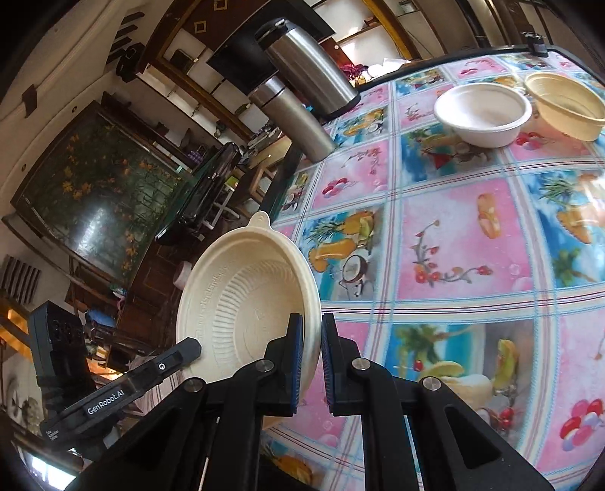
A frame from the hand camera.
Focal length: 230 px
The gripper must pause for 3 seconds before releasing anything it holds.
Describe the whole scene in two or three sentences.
A black gripper is at a table covered with a colourful cloth printed with fruit and flowers, with a cream bowl tilted up by its jaws. Two more bowls sit at the far right of the table, and two silver cylindrical containers stand near its far edge. Behind the table is a cluttered room with wooden furniture and shelves.
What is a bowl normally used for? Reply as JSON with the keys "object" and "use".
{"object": "bowl", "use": "holding or serving food"}
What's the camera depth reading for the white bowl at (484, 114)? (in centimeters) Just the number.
20.1
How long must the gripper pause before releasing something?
3 seconds
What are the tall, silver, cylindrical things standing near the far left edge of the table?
Metal flasks or similar containers
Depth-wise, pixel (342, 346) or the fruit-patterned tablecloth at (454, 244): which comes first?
pixel (342, 346)
